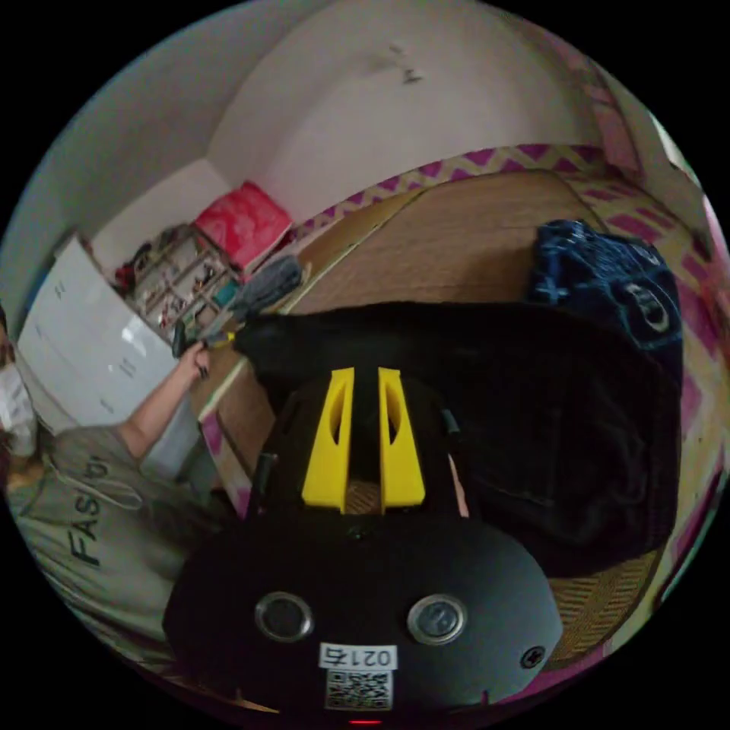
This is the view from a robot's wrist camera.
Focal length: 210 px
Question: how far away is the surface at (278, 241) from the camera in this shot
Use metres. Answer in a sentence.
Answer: Its depth is about 2.49 m.

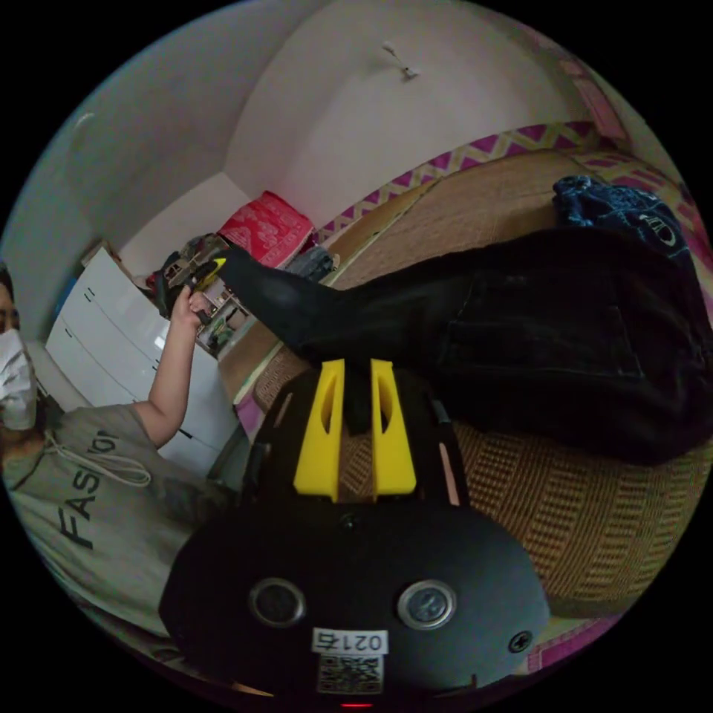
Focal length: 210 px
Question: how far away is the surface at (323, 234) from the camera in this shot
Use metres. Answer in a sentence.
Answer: Its depth is about 2.77 m.

